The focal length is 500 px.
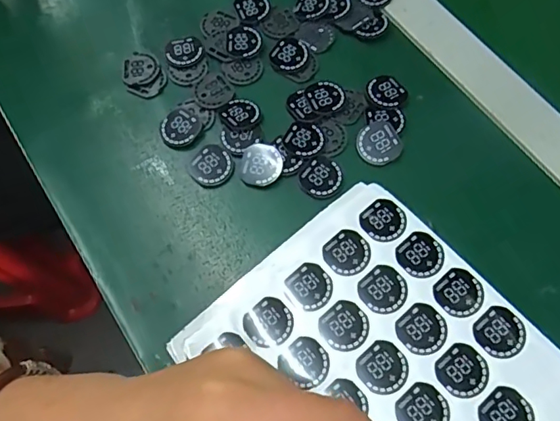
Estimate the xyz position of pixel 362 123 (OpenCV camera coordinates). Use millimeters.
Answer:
(61, -64, 370)

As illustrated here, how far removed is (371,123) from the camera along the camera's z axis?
36.5 cm

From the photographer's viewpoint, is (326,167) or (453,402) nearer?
(453,402)

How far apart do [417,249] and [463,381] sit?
3.30 inches

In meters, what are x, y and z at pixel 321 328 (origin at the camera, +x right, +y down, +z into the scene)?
(0.026, 0.074, 0.312)

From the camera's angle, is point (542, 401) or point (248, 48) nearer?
point (542, 401)

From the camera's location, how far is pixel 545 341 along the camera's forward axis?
0.995 ft

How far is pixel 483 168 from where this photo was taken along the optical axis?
0.353 meters

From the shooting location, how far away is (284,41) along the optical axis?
0.398 meters

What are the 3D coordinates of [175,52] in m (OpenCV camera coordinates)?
(-0.083, -0.126, 0.397)

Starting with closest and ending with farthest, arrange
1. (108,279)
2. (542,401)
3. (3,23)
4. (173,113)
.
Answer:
(542,401) < (108,279) < (173,113) < (3,23)

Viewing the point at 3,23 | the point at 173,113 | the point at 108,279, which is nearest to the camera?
the point at 108,279

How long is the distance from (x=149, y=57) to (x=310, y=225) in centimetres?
19.0

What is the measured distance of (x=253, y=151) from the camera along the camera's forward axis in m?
0.360

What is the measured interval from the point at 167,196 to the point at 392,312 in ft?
0.567

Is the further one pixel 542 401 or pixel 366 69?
pixel 366 69

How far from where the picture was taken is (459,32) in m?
0.393

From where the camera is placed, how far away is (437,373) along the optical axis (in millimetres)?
300

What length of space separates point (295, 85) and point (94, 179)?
16.5 centimetres

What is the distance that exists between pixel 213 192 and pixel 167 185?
34mm

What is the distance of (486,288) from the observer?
1.039 feet

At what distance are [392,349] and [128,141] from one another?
0.235 meters

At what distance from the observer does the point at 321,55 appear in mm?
397
